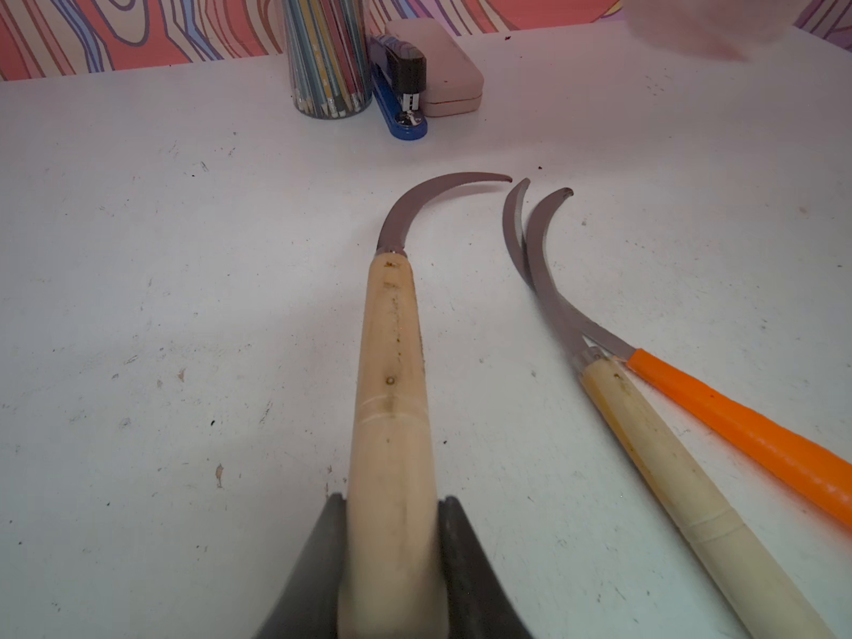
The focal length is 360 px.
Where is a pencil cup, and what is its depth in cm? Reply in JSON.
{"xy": [327, 59], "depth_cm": 32.7}
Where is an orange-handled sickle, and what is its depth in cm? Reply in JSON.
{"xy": [769, 443], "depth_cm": 17.7}
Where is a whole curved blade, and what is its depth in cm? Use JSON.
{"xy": [426, 193], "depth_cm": 29.7}
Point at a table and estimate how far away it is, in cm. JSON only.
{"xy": [96, 278], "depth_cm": 25.1}
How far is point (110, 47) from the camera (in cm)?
43.4
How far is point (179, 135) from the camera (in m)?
0.350
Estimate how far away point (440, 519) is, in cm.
7.8
